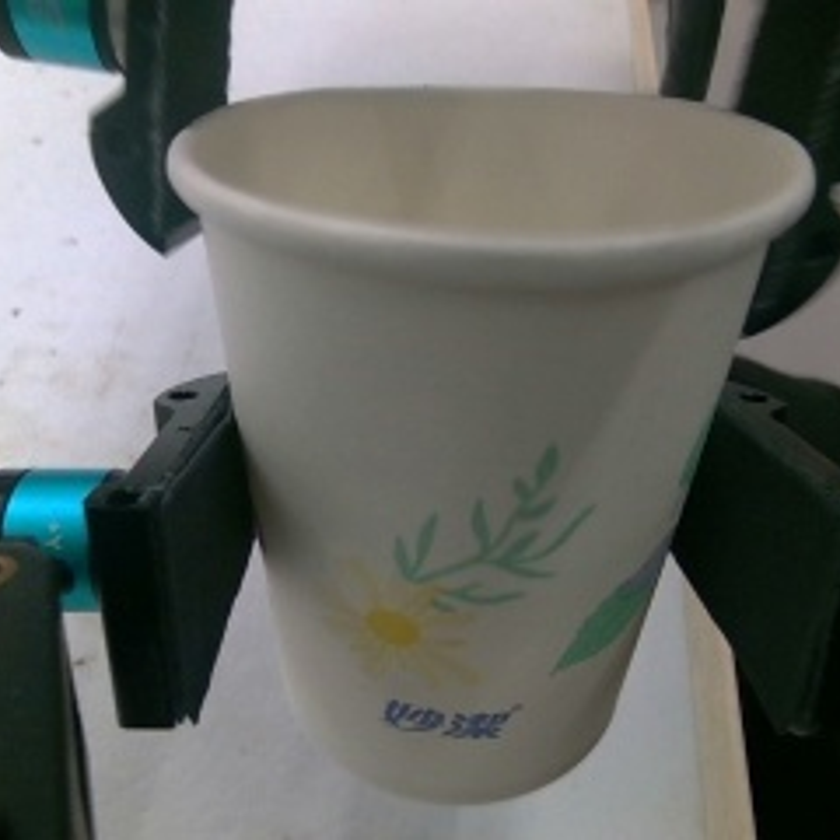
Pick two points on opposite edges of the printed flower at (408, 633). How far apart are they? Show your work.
Real size ≈ 1.4 cm
Endpoints: (329, 606), (455, 650)
Apparent size = √((455 - 329)² + (650 - 606)²) = 133 px
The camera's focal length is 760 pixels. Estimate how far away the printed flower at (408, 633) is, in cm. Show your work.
Depth = focal length · real size / apparent size = 760 · 1.4 / 133 = 8.0 cm
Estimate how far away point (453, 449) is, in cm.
6.6
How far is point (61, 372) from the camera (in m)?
0.220
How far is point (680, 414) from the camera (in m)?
0.071
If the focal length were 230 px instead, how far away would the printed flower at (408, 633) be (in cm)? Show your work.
Depth = focal length · real size / apparent size = 230 · 1.4 / 133 = 2.4 cm
